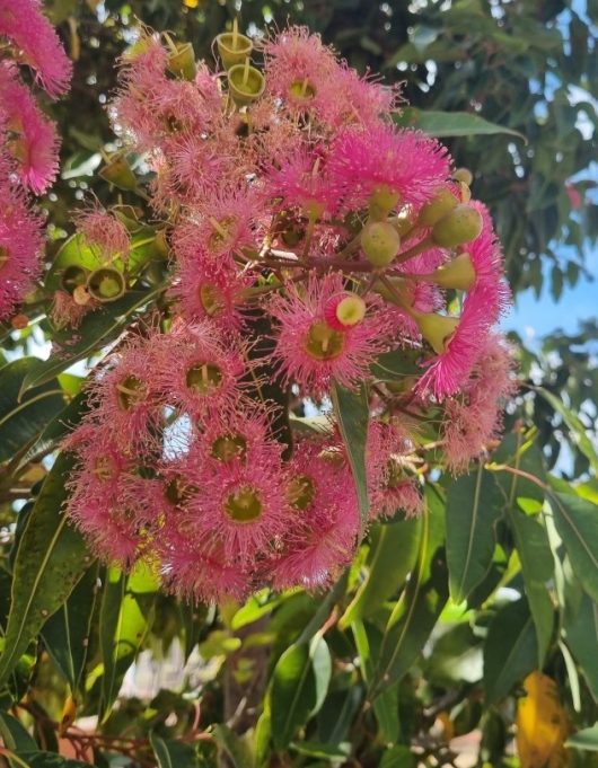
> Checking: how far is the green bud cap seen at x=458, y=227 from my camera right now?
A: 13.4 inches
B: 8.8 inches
A
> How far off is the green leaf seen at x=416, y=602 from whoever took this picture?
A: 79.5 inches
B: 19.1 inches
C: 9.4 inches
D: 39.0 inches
B
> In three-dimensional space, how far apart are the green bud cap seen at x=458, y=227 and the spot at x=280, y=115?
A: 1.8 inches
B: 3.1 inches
B
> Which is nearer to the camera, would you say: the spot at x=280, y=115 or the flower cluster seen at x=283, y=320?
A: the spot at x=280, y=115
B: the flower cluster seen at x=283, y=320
B
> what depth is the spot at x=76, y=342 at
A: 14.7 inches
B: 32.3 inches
A
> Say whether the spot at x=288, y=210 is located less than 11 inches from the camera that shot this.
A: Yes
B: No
B
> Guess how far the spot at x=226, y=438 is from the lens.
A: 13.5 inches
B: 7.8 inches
A
